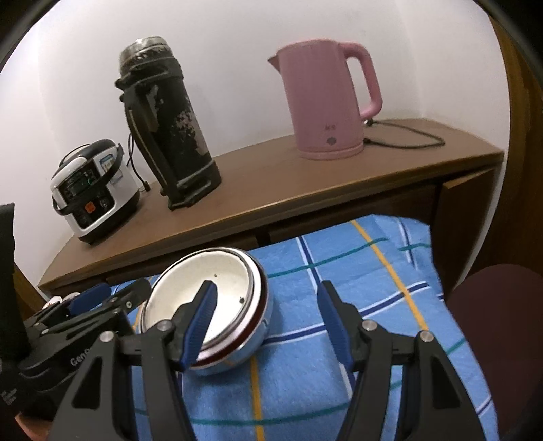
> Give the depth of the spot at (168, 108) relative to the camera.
26.9 cm
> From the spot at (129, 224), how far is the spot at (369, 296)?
45.2 cm
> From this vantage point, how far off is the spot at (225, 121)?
55.4 cm
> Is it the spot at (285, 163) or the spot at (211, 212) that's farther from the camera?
The spot at (285, 163)
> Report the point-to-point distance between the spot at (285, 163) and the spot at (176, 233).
24.0 cm
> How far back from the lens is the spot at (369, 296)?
18.1 cm
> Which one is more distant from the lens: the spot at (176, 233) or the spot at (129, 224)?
The spot at (129, 224)
